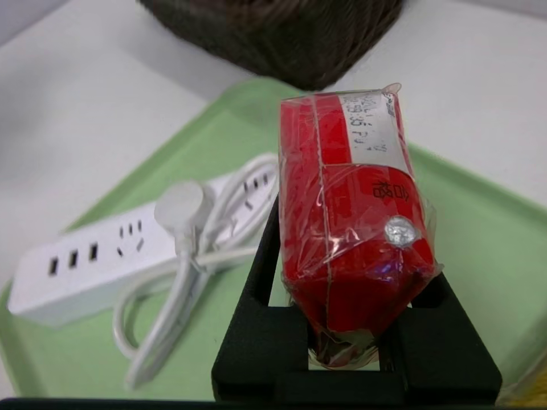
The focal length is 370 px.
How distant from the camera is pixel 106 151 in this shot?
0.347m

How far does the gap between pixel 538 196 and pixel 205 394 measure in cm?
21.7

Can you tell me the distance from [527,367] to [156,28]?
18.98 inches

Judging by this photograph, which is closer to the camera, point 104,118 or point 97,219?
point 97,219

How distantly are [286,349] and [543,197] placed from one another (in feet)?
0.670

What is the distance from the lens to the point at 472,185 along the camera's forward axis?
212 mm

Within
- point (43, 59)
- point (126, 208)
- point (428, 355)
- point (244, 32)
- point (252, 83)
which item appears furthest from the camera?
point (43, 59)

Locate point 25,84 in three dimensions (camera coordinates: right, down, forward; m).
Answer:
(-0.297, -0.145, 0.468)

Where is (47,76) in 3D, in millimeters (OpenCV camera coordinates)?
(-270, -155, 465)

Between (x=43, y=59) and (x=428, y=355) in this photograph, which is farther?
(x=43, y=59)

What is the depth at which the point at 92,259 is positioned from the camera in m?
0.233

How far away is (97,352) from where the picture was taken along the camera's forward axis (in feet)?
0.764

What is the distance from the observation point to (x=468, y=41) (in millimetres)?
284

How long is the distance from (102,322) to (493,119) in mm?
289

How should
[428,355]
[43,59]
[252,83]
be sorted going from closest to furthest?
[428,355] < [252,83] < [43,59]

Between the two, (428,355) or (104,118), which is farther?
(104,118)

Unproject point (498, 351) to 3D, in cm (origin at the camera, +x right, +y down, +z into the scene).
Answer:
(10.7, 6.9, 16.6)

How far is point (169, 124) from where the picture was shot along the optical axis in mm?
340

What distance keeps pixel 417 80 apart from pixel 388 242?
0.260m

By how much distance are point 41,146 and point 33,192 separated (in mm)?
62

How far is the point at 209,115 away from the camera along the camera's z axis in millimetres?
318

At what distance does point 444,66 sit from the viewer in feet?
0.908

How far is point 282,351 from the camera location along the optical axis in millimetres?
67
